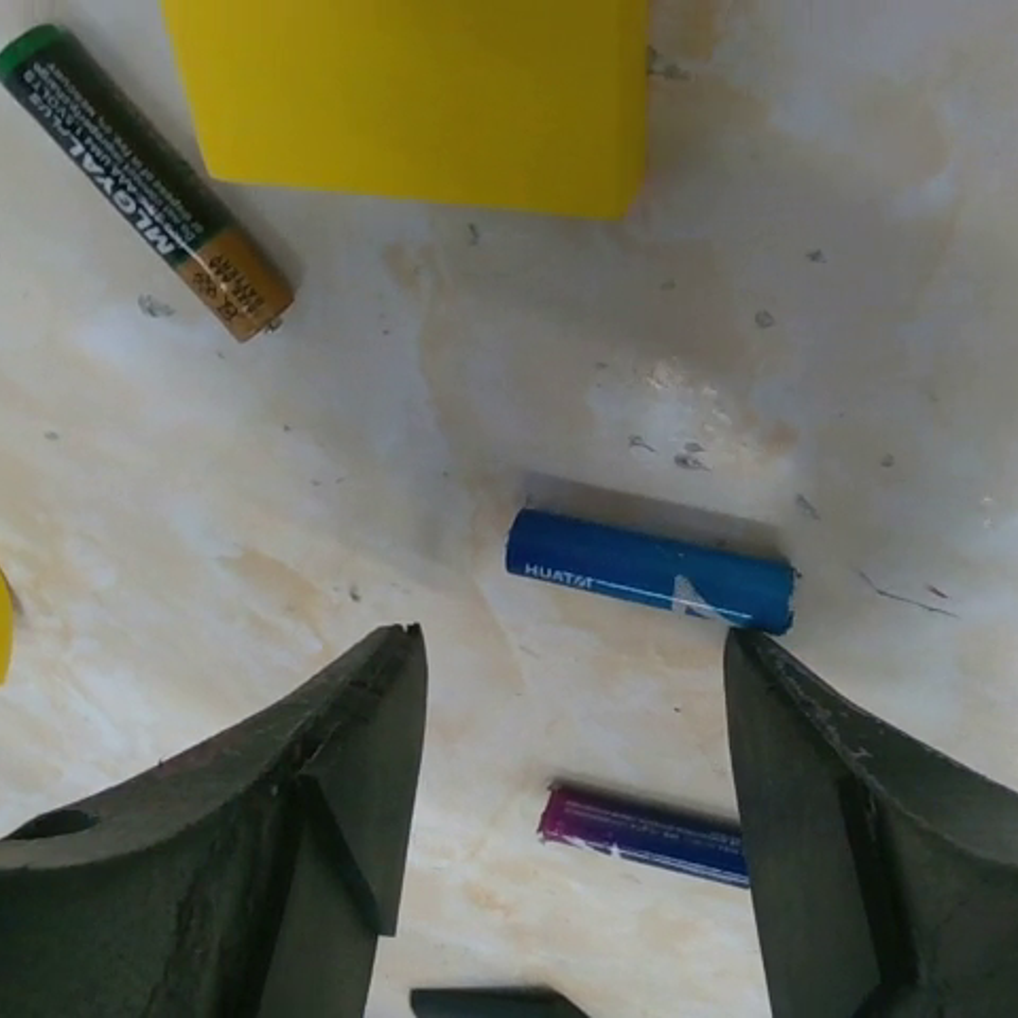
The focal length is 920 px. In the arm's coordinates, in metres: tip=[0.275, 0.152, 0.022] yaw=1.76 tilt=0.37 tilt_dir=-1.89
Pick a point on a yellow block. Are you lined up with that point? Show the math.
Yellow block: at (404, 96)
Where the gripper would land: (584, 609)
Offset right in the picture ≈ -0.014 m
Offset up in the picture ≈ 0.084 m
Picture right, in the arm's axes = (cos(yaw), sin(yaw)) = (cos(1.76), sin(1.76)) = (-0.188, 0.982)
Picture up, in the arm's axes = (-sin(yaw), cos(yaw)) = (-0.982, -0.188)
Move = offset right × picture right + offset up × picture up = -0.014 × (-0.188, 0.982) + 0.084 × (-0.982, -0.188) = (-0.080, -0.030) m
Goal = tip + move = (0.275, 0.152) + (-0.080, -0.030) = (0.195, 0.122) m
Distance to move = √((-0.080)² + (-0.030)²) = 0.085 m
Lined up (within 0.02 m)? 0.085 ≥ 0.02, so no
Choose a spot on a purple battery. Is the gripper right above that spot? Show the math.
Purple battery: at (641, 834)
Where the gripper would land: (584, 609)
Offset right in the picture ≈ 0.014 m
Offset up in the picture ≈ -0.056 m
Picture right, in the arm's axes = (cos(yaw), sin(yaw)) = (cos(1.76), sin(1.76)) = (-0.188, 0.982)
Picture up, in the arm's axes = (-sin(yaw), cos(yaw)) = (-0.982, -0.188)
Move = offset right × picture right + offset up × picture up = 0.014 × (-0.188, 0.982) + (-0.056) × (-0.982, -0.188) = (0.052, 0.024) m
Goal = tip + move = (0.275, 0.152) + (0.052, 0.024) = (0.327, 0.176) m
Distance to move = √(0.052² + 0.024²) = 0.057 m
Lined up (within 0.02 m)? 0.057 ≥ 0.02, so no
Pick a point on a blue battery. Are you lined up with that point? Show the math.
Blue battery: at (650, 575)
Where the gripper would land: (584, 609)
Offset right in the picture ≈ 0.012 m
Offset up in the picture ≈ 0.016 m
Picture right, in the arm's axes = (cos(yaw), sin(yaw)) = (cos(1.76), sin(1.76)) = (-0.188, 0.982)
Picture up, in the arm's axes = (-sin(yaw), cos(yaw)) = (-0.982, -0.188)
Move = offset right × picture right + offset up × picture up = 0.012 × (-0.188, 0.982) + 0.016 × (-0.982, -0.188) = (-0.018, 0.009) m
Goal = tip + move = (0.275, 0.152) + (-0.018, 0.009) = (0.257, 0.161) m
Distance to move = √((-0.018)² + 0.009²) = 0.02012 m
Lined up (within 0.02 m)? 0.02012 ≥ 0.02, so no
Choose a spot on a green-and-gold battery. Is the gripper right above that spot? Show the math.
Green-and-gold battery: at (141, 179)
Where the gripper would land: (584, 609)
Offset right in the picture ≈ -0.055 m
Offset up in the picture ≈ 0.070 m
Picture right, in the arm's axes = (cos(yaw), sin(yaw)) = (cos(1.76), sin(1.76)) = (-0.188, 0.982)
Picture up, in the arm's axes = (-sin(yaw), cos(yaw)) = (-0.982, -0.188)
Move = offset right × picture right + offset up × picture up = -0.055 × (-0.188, 0.982) + 0.070 × (-0.982, -0.188) = (-0.058, -0.067) m
Goal = tip + move = (0.275, 0.152) + (-0.058, -0.067) = (0.217, 0.085) m
Distance to move = √((-0.058)² + (-0.067)²) = 0.089 m
Lined up (within 0.02 m)? 0.089 ≥ 0.02, so no
